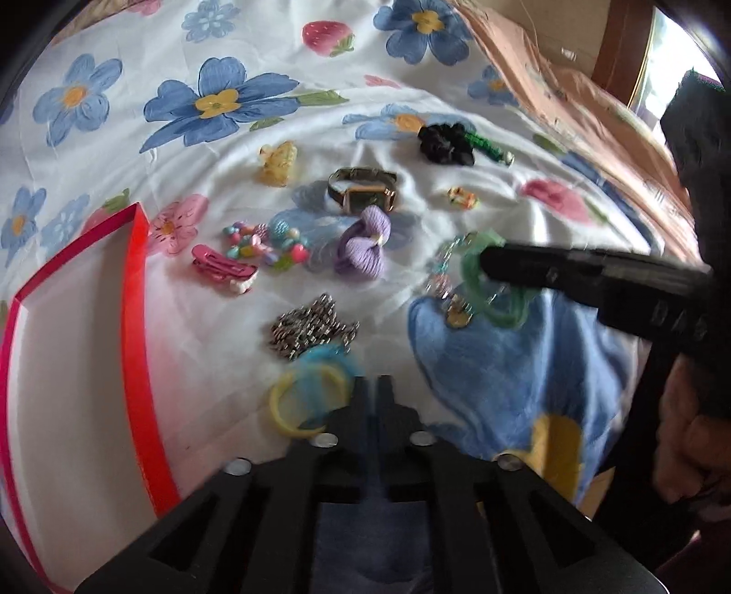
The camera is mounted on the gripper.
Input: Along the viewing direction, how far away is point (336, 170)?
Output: 9.3 inches
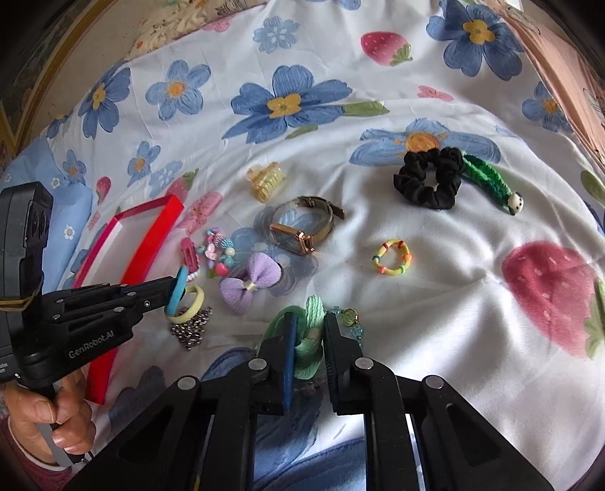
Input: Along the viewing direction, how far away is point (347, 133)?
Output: 11.2 inches
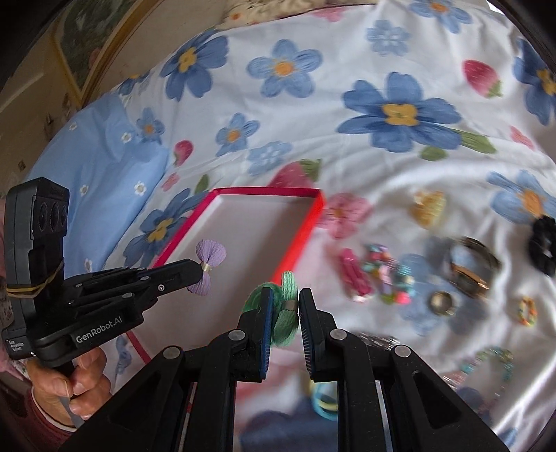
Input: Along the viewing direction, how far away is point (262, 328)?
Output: 3.2 inches
